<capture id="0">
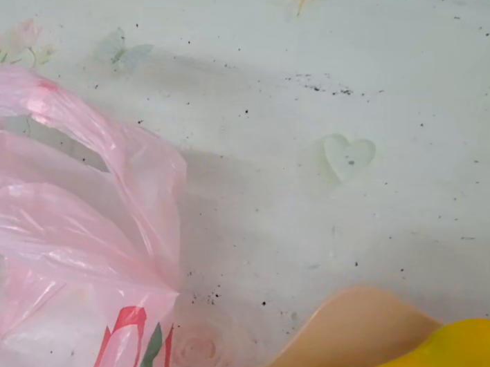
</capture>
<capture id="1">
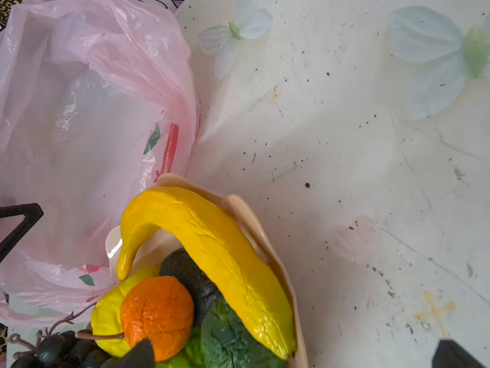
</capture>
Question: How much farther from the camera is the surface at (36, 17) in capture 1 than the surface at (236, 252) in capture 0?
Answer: 4.6 cm.

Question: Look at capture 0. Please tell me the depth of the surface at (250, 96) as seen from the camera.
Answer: About 35.6 cm.

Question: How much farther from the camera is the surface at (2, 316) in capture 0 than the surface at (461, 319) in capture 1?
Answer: 14.4 cm.

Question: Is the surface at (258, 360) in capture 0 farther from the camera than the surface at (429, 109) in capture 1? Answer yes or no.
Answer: Yes.

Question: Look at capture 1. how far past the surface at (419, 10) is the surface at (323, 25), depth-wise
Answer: About 5.7 cm.

